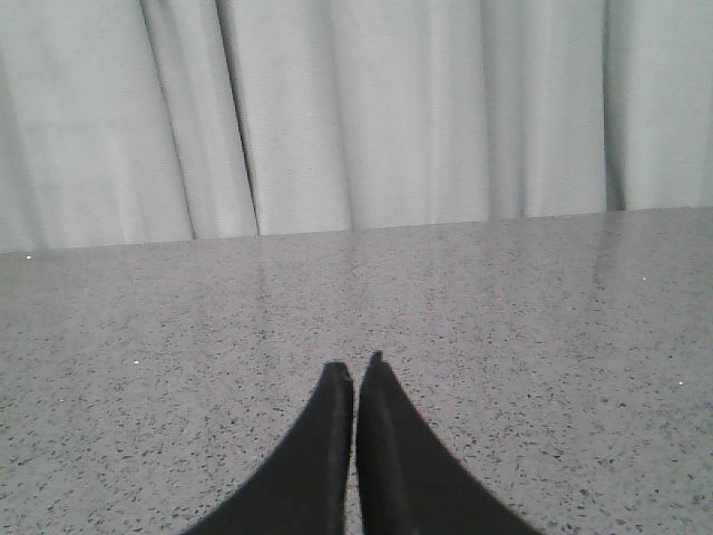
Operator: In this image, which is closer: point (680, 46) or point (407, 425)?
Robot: point (407, 425)
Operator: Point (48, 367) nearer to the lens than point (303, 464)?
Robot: no
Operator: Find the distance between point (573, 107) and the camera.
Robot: 58.6 centimetres
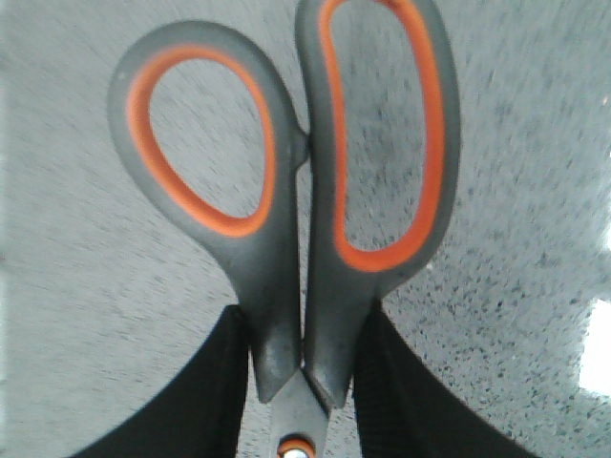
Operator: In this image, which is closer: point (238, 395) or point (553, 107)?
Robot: point (238, 395)
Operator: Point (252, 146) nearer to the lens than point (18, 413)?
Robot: yes
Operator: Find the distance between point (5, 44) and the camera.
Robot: 37.1 centimetres
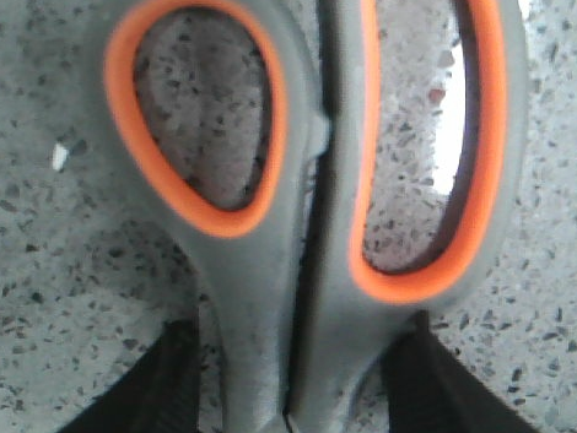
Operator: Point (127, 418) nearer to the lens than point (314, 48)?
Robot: yes
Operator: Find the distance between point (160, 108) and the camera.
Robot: 11.5 centimetres
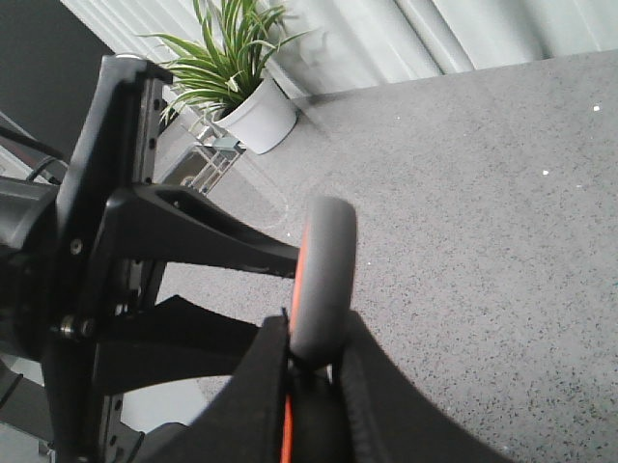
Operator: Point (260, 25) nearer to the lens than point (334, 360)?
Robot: no
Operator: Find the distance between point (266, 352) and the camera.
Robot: 9.3 centimetres
